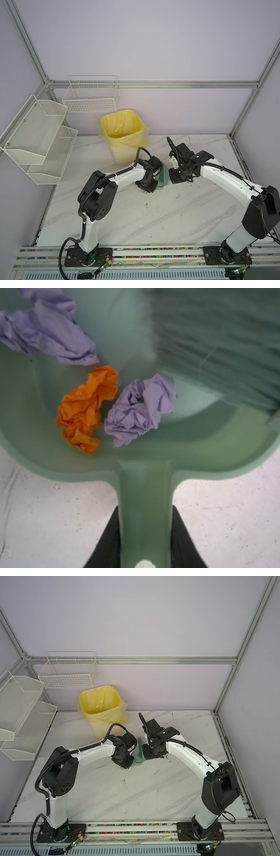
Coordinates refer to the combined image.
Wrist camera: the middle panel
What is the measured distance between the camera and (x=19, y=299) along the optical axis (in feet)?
0.259

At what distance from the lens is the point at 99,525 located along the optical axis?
0.416 ft

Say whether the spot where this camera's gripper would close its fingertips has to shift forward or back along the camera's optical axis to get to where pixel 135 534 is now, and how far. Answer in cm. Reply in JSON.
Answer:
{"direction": "back", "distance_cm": 2.1}

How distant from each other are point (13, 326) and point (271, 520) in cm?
20.8

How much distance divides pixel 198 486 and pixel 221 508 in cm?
2.8

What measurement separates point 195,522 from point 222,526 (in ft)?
0.078

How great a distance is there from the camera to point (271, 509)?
4.87 inches

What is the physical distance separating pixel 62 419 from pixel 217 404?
0.090 metres

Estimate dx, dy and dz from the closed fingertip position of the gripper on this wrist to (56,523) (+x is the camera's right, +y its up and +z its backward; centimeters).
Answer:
(-6.8, -1.9, -3.1)

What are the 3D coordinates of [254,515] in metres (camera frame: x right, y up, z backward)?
(0.093, -0.066, -0.125)

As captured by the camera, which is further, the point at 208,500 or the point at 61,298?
the point at 208,500

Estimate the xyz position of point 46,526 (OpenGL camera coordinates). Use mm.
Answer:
(-72, -72, -127)

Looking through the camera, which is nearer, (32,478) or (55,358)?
(55,358)

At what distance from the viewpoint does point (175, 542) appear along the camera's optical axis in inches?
2.78

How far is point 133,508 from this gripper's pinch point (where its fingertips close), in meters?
0.026

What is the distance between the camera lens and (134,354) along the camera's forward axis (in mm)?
89

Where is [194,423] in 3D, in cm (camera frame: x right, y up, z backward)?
(3.5, 0.3, -9.9)

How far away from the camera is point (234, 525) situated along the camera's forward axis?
12.8cm

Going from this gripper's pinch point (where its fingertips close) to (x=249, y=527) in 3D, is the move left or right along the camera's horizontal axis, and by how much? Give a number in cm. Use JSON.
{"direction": "right", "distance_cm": 8.9}

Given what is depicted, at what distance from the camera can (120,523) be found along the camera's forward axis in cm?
7.4

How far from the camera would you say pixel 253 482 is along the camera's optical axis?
11.6cm

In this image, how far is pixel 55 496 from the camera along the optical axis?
118mm

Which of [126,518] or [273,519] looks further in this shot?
[273,519]

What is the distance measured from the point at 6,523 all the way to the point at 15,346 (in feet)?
0.404

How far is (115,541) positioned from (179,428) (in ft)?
0.217
